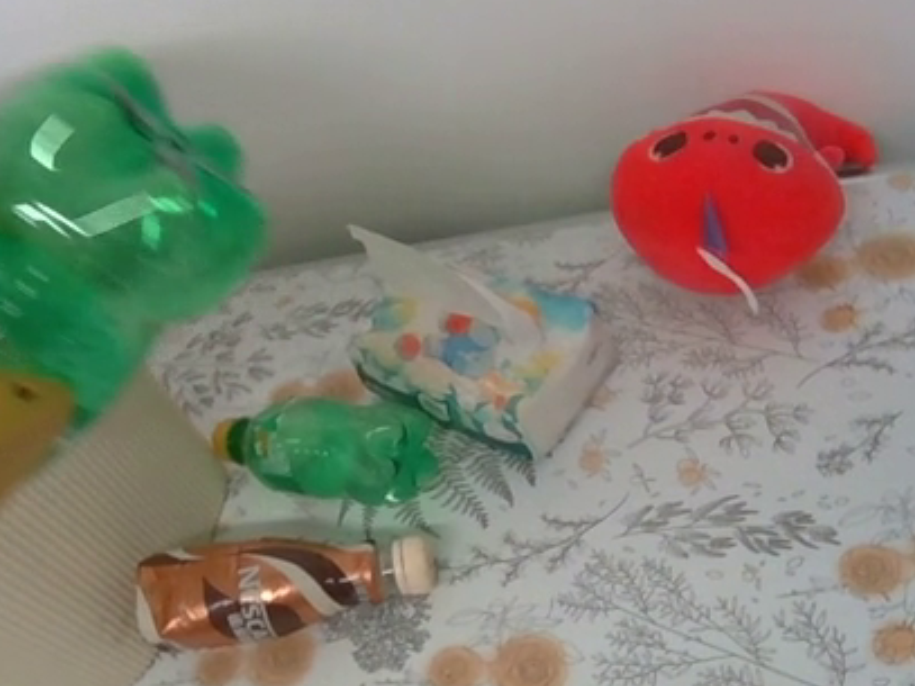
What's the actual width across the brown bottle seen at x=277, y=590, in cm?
5.3 cm.
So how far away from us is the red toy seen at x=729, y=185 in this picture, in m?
0.474 m.
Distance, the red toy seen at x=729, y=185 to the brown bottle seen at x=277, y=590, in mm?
326 mm.
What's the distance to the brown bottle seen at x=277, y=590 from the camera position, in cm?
47.6 cm.
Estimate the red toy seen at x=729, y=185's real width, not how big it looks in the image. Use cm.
12.2 cm.
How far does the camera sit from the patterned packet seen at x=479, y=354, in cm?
50.8 cm.
